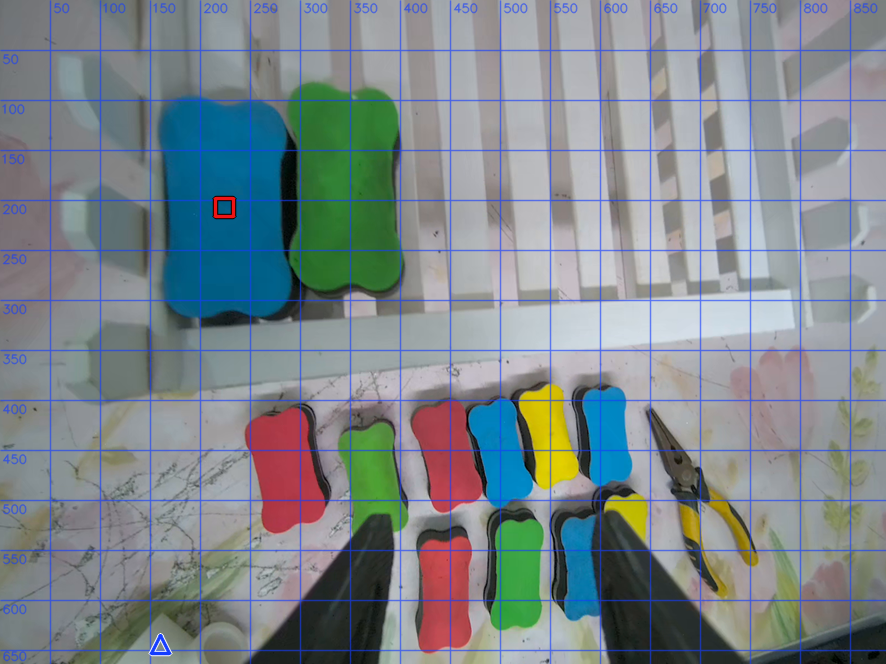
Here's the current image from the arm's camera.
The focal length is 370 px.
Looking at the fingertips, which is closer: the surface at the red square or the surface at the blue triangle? The surface at the red square.
